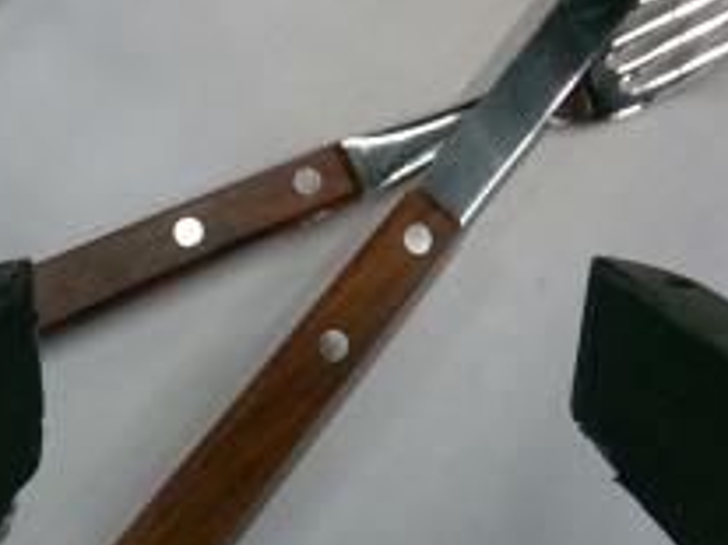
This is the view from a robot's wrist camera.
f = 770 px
(1) Point to the fork. Answer in JSON.
Solution: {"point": [416, 145]}
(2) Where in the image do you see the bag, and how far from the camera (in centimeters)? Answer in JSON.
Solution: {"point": null, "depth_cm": null}
(3) How distant is point (353, 385) from point (395, 65) in centimeters? Answer in JSON.
Solution: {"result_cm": 7.3}
(4) Where in the image do you see a knife, and how far from the camera (in centimeters)? Answer in JSON.
Solution: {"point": [416, 240], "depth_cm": 15.9}
